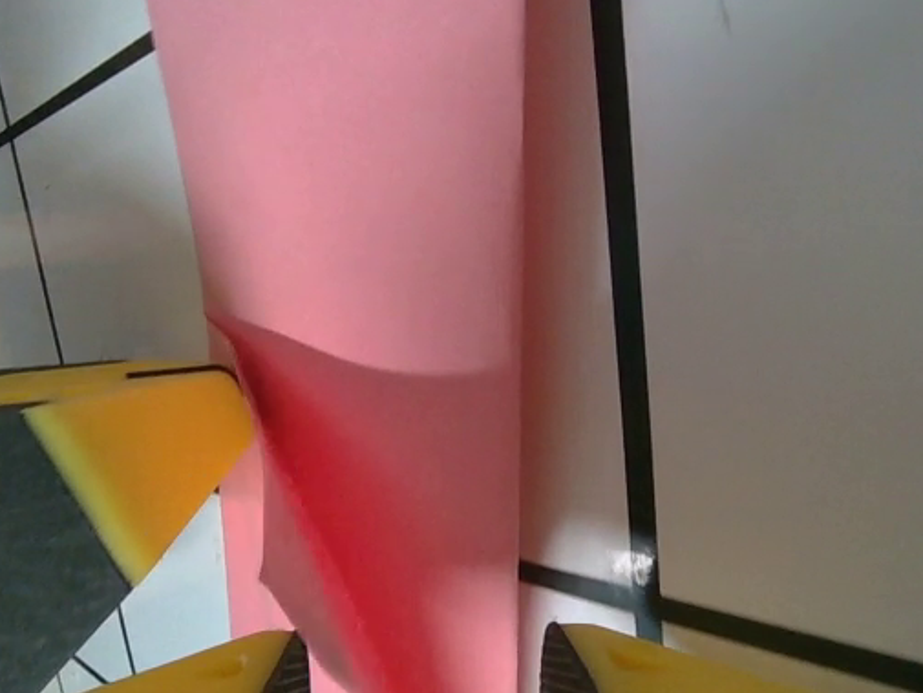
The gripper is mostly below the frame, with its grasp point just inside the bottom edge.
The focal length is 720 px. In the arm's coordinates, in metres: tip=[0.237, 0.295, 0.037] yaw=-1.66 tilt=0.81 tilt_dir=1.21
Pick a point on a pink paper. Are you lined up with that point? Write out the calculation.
Pink paper: pixel (344, 83)
Going straight down, the gripper lands at: (543, 589)
Error right in the picture: about -0.038 m
Error up in the picture: about 0.076 m
Picture right, in the arm's axes = (cos(yaw), sin(yaw)) = (cos(-1.66), sin(-1.66)) = (-0.089, -0.996)
Picture up, in the arm's axes = (-sin(yaw), cos(yaw)) = (0.996, -0.089)
Move = error right * picture right + error up * picture up = -0.038 * (-0.089, -0.996) + 0.076 * (0.996, -0.089) = (0.079, 0.031) m
Goal = tip + move = (0.237, 0.295) + (0.079, 0.031) = (0.316, 0.326) m
Length of the move = sqrt(0.079^2 + 0.031^2) = 0.085 m
Lined up (within 0.02 m)? 0.085 >= 0.02, so no
